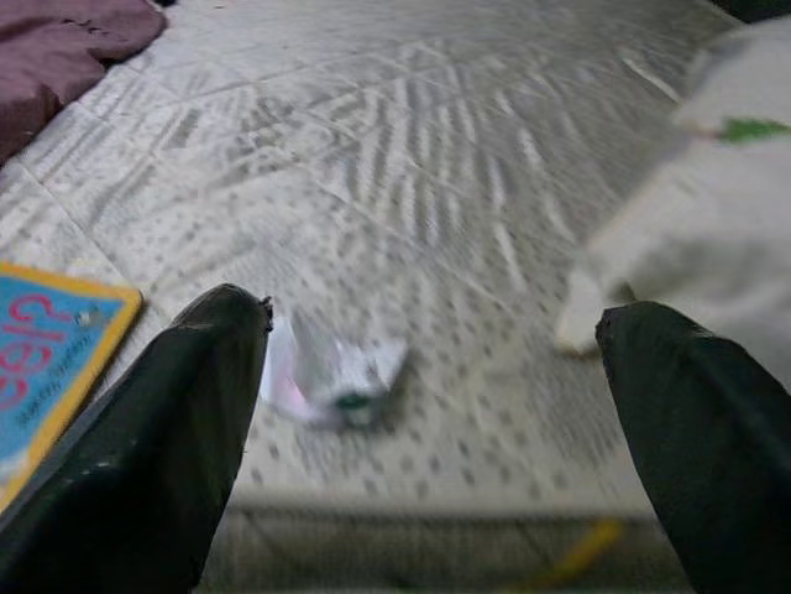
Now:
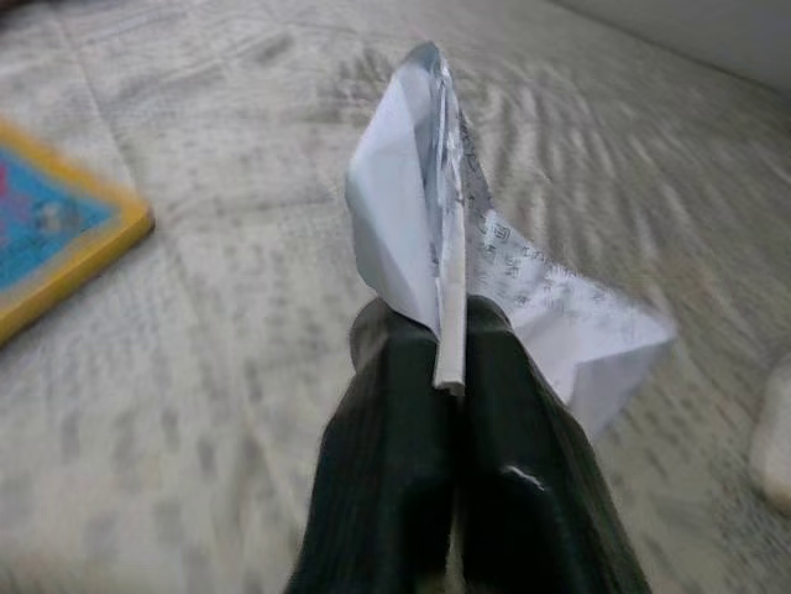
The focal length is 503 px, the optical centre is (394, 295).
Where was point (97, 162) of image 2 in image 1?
[97, 274]
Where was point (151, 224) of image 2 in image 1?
[143, 302]
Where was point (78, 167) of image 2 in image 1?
[89, 284]
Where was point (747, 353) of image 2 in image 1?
[568, 256]
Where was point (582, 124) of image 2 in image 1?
[450, 97]
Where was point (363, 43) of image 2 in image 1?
[257, 92]
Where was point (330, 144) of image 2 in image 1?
[247, 200]
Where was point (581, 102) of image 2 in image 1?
[451, 72]
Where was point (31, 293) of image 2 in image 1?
[94, 368]
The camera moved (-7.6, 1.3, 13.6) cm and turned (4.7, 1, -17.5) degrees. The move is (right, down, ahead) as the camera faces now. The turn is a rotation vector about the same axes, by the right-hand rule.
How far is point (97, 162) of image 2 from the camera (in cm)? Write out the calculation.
Same point in image 1: (97, 274)
Lens distortion: small
With the camera's turn undone = (97, 274) rotated by (-4.7, -1, 17.5) degrees = (101, 225)
Parallax in y = 225 - 162 = 63 px
Pixels from centre = 225 - 295 = -70 px
Depth = (focal length * move down - pixels from centre * move ahead) / parallax = (503 * 1.3 - (-70) * 13.6) / 63 = (653.9 - (-952)) / 63 = 1605.9 / 63 = 25.5 cm
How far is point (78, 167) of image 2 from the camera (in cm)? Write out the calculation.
Same point in image 1: (89, 284)
Lens distortion: small
With the camera's turn undone = (89, 284) rotated by (-4.7, -1, 17.5) degrees = (90, 232)
Parallax in y = 232 - 167 = 65 px
Pixels from centre = 232 - 295 = -63 px
Depth = (focal length * move down - pixels from centre * move ahead) / parallax = (503 * 1.3 - (-63) * 13.6) / 65 = (653.9 - (-856.8)) / 65 = 1510.7 / 65 = 23.2 cm
